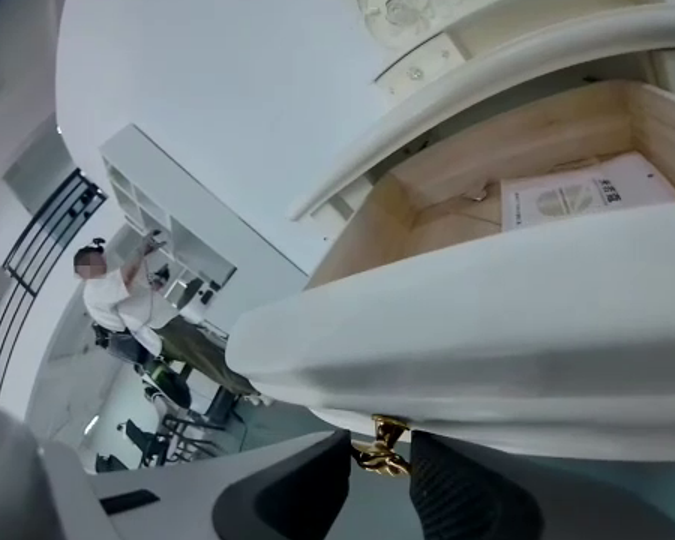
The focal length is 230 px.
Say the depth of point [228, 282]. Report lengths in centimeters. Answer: 125.4 centimeters
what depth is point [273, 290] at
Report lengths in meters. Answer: 1.383 meters
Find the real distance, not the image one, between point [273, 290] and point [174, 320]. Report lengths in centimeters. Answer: 70.1 centimeters
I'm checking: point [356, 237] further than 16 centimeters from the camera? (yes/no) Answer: yes
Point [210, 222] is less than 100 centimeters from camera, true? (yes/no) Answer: no
